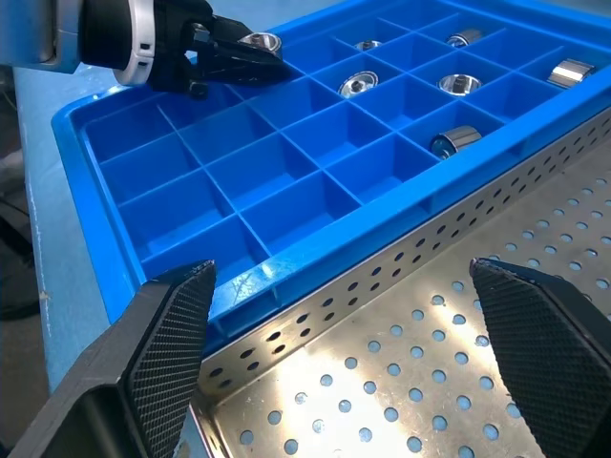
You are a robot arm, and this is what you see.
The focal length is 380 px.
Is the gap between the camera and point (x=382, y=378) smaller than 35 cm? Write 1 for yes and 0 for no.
1

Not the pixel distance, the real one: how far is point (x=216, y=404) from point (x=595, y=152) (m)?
0.304 m.

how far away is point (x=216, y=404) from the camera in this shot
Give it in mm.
184 mm.

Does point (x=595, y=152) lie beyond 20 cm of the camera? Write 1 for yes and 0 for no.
1

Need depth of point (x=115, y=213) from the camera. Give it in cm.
20.4 cm.

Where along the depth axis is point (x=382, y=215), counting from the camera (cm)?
17.2 cm.

